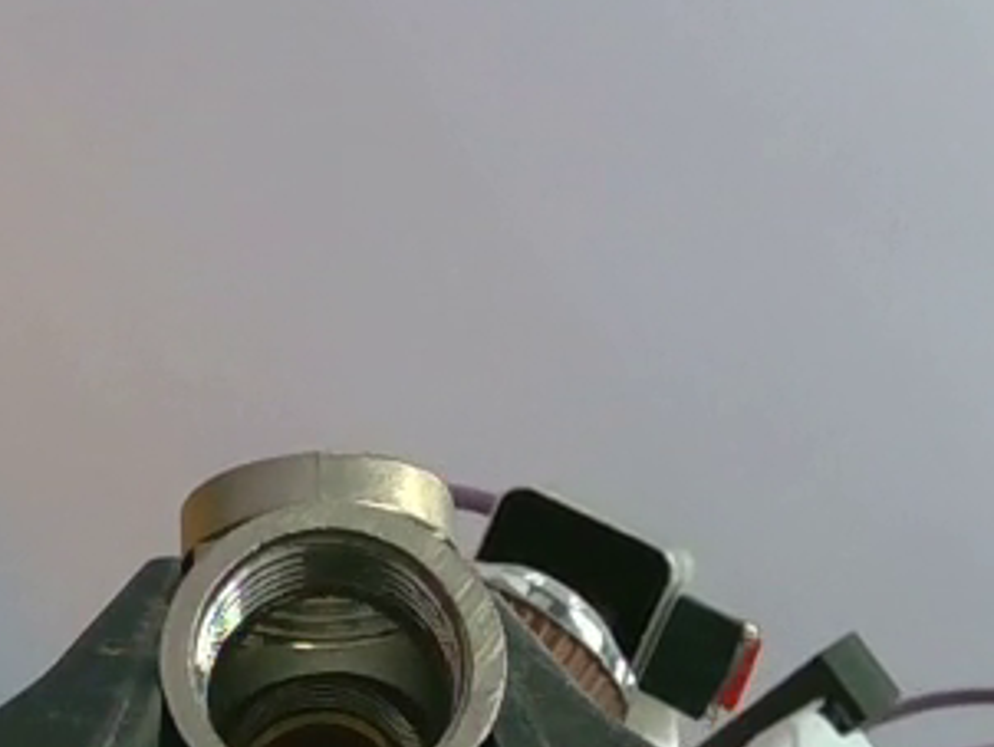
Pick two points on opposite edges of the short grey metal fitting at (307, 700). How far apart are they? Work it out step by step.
True size: about 2.6 cm
Endpoints: (166, 700), (501, 700)
Size in the image = 501 - 166 = 335 px
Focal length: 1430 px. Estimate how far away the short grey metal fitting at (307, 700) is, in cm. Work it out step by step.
Depth = focal length * true size / size in the image = 1430 * 2.6 / 335 = 11.1 cm
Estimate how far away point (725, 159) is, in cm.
78.3
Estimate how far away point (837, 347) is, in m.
0.779
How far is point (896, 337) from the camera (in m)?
0.773
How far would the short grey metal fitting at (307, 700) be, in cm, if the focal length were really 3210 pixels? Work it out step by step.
Depth = focal length * true size / size in the image = 3210 * 2.6 / 335 = 24.9 cm
